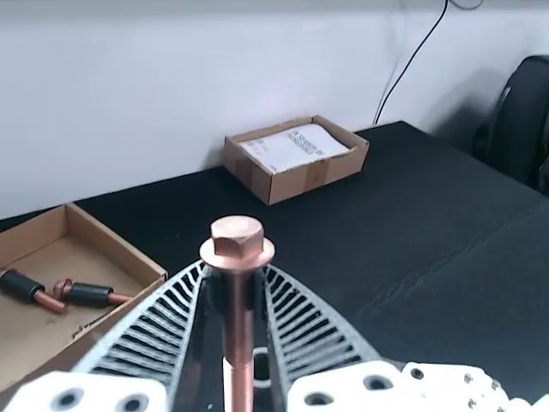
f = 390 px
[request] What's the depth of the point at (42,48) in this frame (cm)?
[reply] 46.4
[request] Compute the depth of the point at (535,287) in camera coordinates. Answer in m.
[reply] 0.486
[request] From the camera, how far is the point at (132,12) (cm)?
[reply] 50.1
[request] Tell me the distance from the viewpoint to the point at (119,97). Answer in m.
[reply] 0.547
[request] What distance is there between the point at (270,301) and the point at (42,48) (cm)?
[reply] 50.0
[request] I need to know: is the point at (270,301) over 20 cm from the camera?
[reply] no
